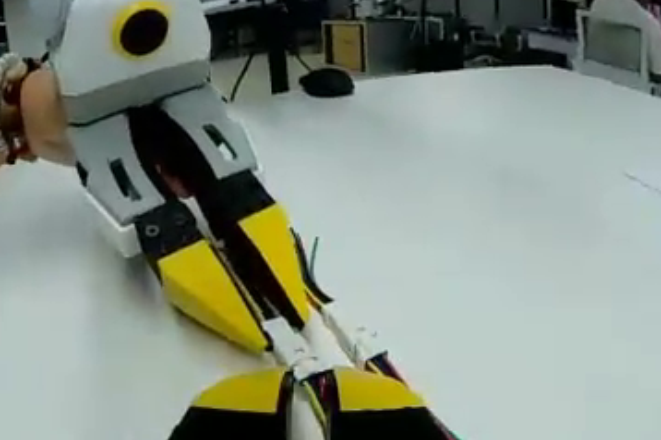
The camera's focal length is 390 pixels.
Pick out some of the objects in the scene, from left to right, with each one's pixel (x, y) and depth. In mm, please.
- beaded bracelet: [12, 124], 185 mm
- black computer mouse: [329, 82], 531 mm

